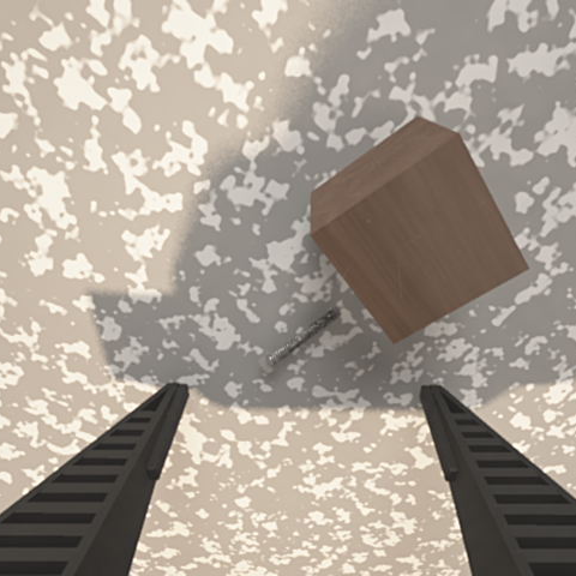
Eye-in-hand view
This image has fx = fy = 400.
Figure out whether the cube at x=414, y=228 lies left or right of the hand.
right
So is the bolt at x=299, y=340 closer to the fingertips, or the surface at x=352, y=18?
bolt at x=299, y=340
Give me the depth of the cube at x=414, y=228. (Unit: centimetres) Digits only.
6.8
